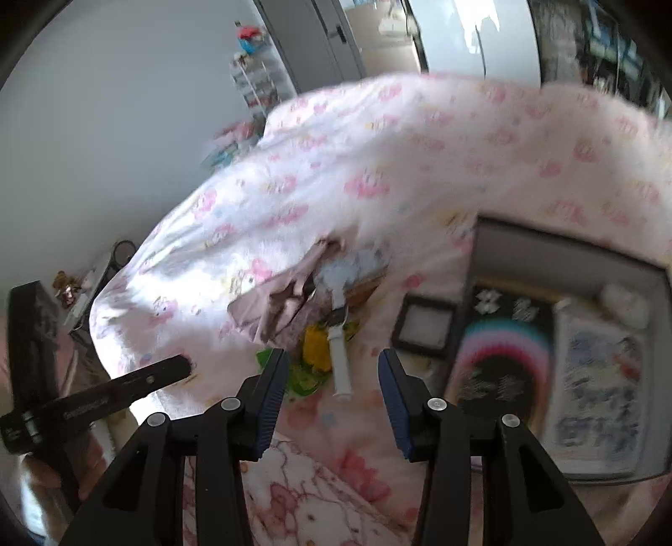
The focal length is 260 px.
- the surface at (225, 77) / the surface at (364, 255) distance: 246.9 centimetres.
- distance from camera to the surface at (510, 394): 18.3 centimetres.
- the surface at (364, 255) depth from viewpoint: 35.8 centimetres.
- dist the surface at (189, 104) to the surface at (432, 405): 248.0 centimetres.
